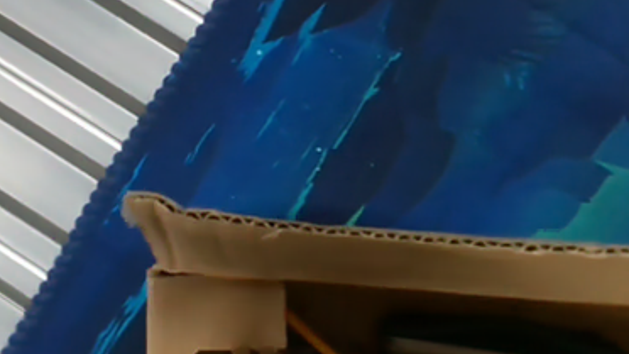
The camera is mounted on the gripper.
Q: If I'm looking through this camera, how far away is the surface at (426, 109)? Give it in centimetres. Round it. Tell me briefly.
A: It's about 43 centimeters away.
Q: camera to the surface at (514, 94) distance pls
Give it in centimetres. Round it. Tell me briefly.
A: Its depth is about 43 centimeters.
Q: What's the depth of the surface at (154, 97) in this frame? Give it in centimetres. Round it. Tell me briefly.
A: Around 45 centimeters.
